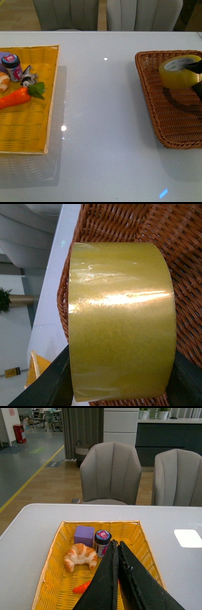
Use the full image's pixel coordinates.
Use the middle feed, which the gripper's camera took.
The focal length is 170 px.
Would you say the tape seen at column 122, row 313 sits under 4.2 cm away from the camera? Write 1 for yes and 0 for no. 0
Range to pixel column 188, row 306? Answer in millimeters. approximately 141 mm
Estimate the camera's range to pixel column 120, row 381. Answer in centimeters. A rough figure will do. approximately 8 cm
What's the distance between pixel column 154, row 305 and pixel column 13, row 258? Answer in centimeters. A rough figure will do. approximately 113 cm
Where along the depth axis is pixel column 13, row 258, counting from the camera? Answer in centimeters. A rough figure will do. approximately 102 cm
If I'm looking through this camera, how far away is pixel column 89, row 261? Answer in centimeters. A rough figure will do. approximately 8 cm
